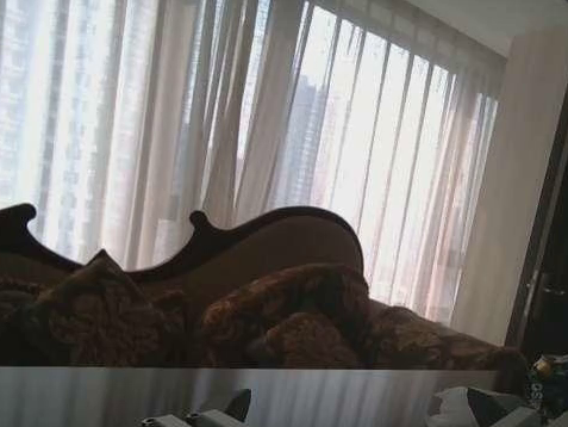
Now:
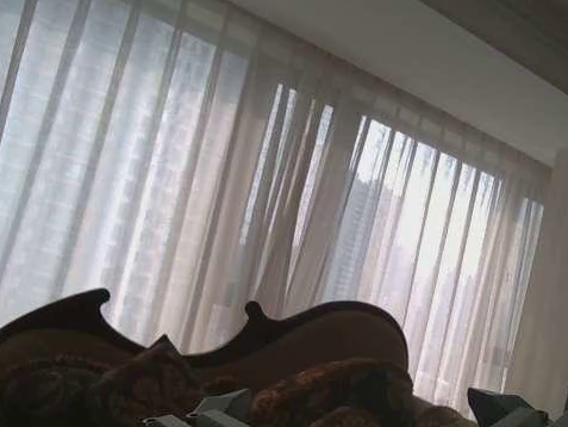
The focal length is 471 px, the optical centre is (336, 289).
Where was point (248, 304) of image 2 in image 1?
[193, 215]
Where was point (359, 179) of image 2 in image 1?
[304, 75]
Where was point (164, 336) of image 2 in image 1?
[103, 252]
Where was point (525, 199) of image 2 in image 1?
[479, 94]
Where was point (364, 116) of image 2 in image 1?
[307, 1]
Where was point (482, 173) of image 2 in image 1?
[435, 66]
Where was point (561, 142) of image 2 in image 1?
[517, 27]
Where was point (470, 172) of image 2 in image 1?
[423, 65]
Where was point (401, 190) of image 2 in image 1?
[351, 86]
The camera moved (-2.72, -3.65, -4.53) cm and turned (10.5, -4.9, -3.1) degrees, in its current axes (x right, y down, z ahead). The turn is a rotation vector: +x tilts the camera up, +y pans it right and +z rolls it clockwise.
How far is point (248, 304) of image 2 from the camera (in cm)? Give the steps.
Same point in image 1: (193, 215)
Lens distortion: small
With the camera's turn undone = (193, 215) rotated by (-10.5, 4.9, 3.1) degrees = (239, 296)
Parallax in x = 239 − 248 = -9 px, too small to triangulate
Depth ≈ 186.2 cm
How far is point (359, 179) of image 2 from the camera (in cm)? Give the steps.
Same point in image 1: (304, 75)
Lens distortion: small
With the camera's turn undone = (304, 75) rotated by (-10.5, 4.9, 3.1) degrees = (354, 172)
Parallax in y = 172 − 179 = -7 px, too small to triangulate
Depth ≈ 271.3 cm
